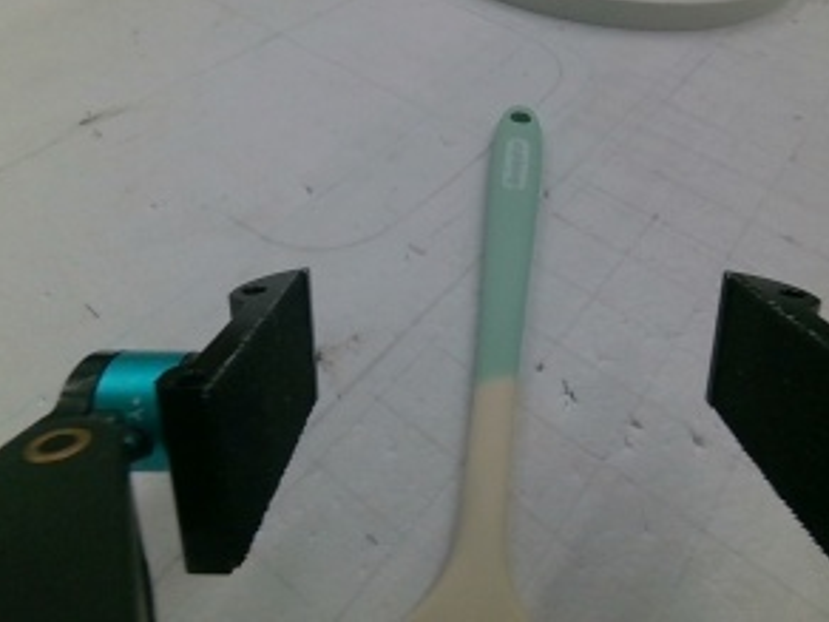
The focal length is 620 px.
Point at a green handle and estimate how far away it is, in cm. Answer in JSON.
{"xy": [515, 171], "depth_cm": 18.4}
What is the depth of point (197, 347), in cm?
14.4
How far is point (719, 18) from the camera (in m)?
0.266
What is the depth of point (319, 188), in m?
0.182
